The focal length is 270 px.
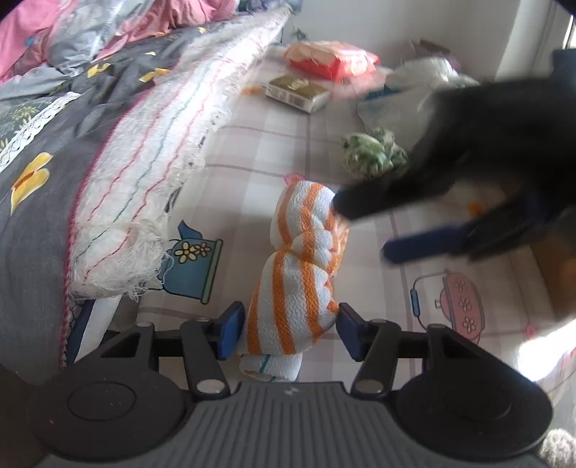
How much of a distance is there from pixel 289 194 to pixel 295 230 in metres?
0.03

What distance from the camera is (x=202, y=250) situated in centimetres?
18.5

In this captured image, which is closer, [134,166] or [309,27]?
[134,166]

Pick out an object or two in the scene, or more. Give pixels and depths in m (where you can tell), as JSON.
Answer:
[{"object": "red packet", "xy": [332, 59], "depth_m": 0.386}, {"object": "crumpled green-and-white cloth", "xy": [374, 154], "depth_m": 0.225}, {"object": "orange-and-white striped towel", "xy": [301, 262], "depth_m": 0.140}, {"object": "grey quilt", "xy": [43, 201]}, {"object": "small box", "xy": [297, 93], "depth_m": 0.307}, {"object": "fringed white blanket", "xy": [154, 174], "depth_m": 0.145}]

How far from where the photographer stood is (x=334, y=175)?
254 millimetres

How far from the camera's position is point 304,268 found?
13.7 cm

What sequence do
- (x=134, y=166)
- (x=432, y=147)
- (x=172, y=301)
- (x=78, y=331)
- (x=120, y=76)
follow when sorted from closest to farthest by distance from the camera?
(x=432, y=147) → (x=78, y=331) → (x=134, y=166) → (x=172, y=301) → (x=120, y=76)

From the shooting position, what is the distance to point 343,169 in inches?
10.32

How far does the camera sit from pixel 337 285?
0.19 meters

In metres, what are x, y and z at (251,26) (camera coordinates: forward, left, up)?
(0.589, 0.113, 0.650)

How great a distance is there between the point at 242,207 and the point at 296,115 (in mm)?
176

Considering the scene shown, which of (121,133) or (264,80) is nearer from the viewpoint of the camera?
(121,133)

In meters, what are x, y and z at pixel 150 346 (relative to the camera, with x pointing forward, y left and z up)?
(0.076, 0.046, -0.033)

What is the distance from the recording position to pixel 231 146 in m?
0.26

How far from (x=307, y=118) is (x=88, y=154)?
259 mm

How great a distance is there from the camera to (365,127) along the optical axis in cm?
31.3

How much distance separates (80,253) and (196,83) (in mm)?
190

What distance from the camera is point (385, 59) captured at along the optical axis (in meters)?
1.54
